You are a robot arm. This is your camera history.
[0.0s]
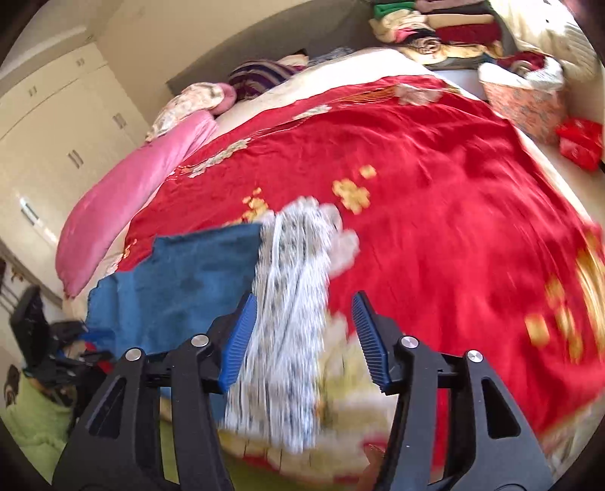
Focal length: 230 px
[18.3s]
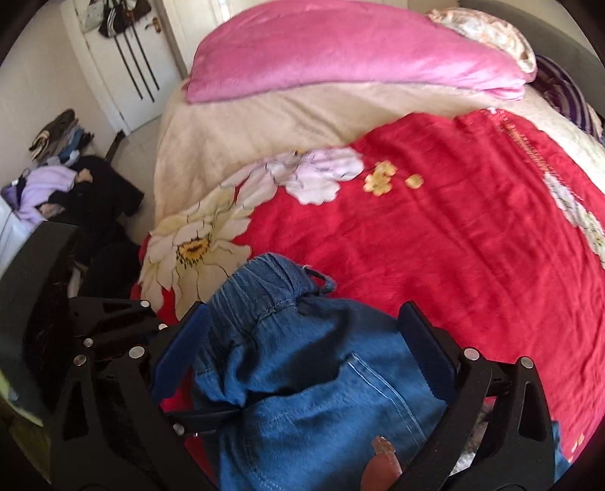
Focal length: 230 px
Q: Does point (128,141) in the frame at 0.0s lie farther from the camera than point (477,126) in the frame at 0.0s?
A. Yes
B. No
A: A. Yes
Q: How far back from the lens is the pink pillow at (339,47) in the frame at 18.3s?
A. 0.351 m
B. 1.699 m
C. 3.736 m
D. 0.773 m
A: A. 0.351 m
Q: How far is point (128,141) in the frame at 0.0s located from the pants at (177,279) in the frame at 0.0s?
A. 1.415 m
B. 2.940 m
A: B. 2.940 m
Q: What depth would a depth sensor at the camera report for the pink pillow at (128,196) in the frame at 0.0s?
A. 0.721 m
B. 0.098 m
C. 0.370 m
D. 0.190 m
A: A. 0.721 m
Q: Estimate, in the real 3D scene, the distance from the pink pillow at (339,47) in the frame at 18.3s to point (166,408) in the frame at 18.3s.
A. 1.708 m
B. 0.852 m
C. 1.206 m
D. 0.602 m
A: D. 0.602 m
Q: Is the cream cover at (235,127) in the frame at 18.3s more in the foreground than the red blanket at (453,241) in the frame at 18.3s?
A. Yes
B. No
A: B. No
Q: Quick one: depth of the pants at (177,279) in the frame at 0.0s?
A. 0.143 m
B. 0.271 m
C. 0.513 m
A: B. 0.271 m
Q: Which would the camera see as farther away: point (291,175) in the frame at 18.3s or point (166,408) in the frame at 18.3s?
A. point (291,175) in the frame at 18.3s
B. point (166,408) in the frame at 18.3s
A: A. point (291,175) in the frame at 18.3s
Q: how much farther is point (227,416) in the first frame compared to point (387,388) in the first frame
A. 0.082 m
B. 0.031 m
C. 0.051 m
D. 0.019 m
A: A. 0.082 m
